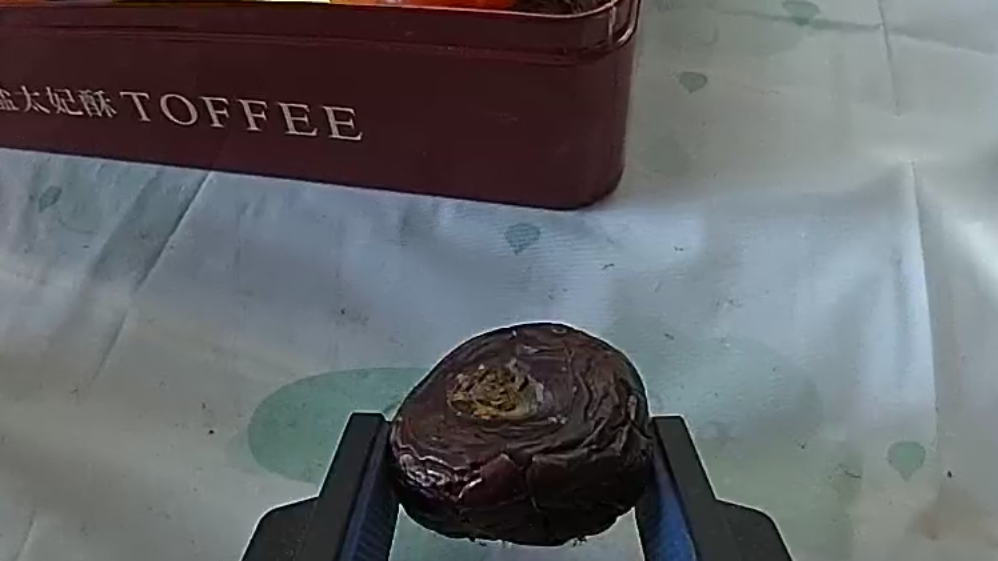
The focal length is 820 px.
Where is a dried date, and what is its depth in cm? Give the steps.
Position in the image: (517, 432)
Opposite edges: (388, 435), (650, 435)
Size in the image = 650 - 388 = 262 px
Physical size ~ 3.5 cm
Depth = focal length * physical size / size in the image = 820 * 3.5 / 262 = 11.0 cm
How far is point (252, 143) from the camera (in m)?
0.182
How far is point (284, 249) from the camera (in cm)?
17.7
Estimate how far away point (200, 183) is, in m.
0.190
